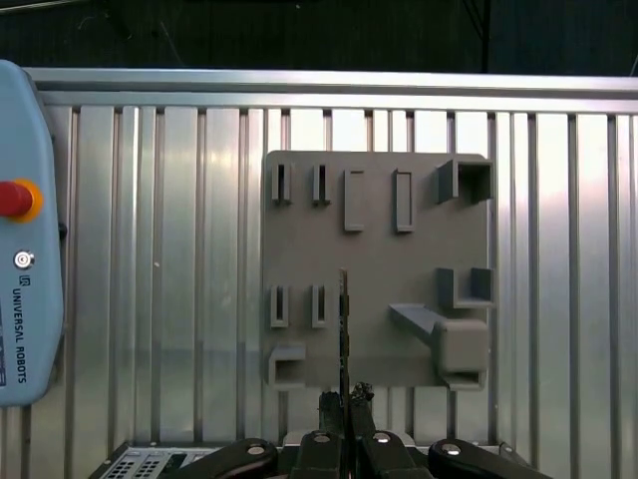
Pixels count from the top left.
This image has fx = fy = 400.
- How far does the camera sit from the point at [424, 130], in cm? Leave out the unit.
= 37.6
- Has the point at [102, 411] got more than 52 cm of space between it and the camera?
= No.
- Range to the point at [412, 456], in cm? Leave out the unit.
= 10.9
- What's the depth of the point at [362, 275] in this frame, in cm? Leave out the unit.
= 36.4
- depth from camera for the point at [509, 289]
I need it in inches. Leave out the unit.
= 14.7
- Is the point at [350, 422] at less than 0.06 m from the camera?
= No.
